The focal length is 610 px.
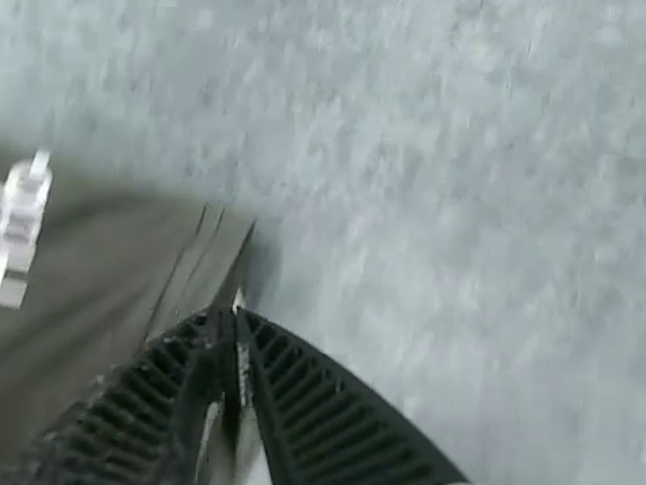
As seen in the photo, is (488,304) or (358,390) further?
(488,304)

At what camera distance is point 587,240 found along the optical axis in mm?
244

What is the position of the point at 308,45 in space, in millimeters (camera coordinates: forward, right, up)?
(219, -5, 70)

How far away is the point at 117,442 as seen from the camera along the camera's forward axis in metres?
0.092

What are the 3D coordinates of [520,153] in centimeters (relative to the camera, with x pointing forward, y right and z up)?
(23.6, 7.3, 3.3)

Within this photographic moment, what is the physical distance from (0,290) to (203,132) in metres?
0.087

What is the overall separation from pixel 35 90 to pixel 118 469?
0.165m

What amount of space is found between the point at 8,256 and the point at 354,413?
14.6 cm

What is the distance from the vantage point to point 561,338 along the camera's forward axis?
249 millimetres

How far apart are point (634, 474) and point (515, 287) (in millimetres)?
96

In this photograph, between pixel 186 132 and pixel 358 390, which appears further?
pixel 186 132

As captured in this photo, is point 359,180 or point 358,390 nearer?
point 358,390

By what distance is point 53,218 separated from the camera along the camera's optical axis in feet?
0.659

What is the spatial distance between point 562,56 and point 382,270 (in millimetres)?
104

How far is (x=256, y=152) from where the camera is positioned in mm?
223

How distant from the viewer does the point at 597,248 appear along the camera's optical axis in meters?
0.245

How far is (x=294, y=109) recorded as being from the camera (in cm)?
22.2

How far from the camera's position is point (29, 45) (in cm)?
20.6

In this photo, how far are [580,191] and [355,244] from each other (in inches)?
3.52

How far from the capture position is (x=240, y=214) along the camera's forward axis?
225mm

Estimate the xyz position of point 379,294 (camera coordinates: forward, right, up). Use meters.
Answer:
(0.237, 0.022, -0.020)
